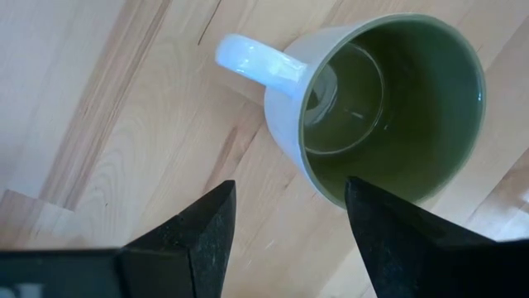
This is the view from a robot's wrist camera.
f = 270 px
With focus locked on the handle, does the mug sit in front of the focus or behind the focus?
Behind the focus.

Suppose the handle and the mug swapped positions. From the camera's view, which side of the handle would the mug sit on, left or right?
Left.

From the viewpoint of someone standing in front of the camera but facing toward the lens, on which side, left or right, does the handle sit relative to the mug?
Right.

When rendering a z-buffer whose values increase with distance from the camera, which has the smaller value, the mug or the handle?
The handle.

